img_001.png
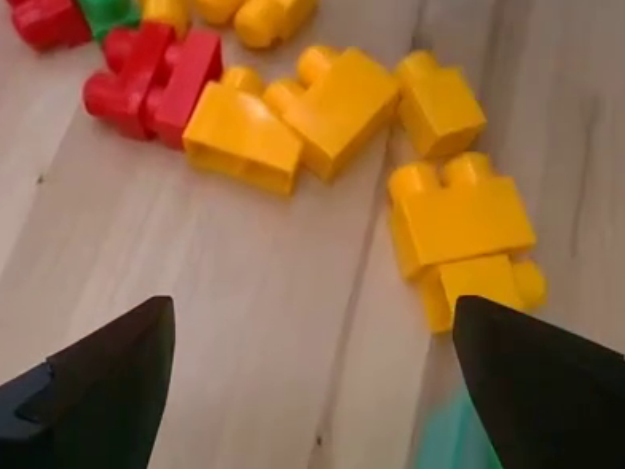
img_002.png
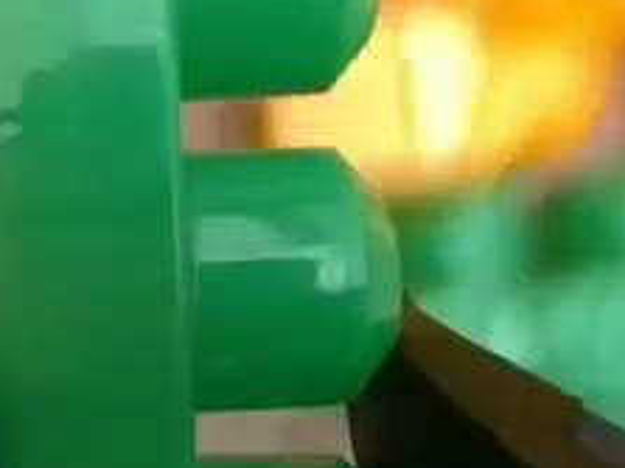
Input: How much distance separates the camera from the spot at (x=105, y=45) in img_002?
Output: The depth is 7.4 centimeters.
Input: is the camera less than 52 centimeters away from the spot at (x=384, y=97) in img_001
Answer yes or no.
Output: yes
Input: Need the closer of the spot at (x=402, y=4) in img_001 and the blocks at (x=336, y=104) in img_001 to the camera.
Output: That's the blocks at (x=336, y=104) in img_001.
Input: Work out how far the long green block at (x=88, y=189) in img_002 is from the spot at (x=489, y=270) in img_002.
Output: I'd say 10.1 centimeters.
